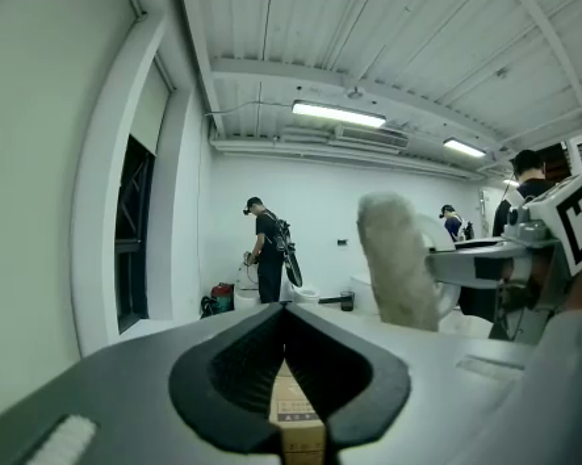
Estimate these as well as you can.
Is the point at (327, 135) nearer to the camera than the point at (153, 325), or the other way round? the point at (153, 325)
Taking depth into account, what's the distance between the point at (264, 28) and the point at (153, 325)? 269 cm
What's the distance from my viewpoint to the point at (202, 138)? 223 cm
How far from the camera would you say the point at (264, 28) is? 117 cm
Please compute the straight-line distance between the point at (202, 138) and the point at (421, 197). 437 cm
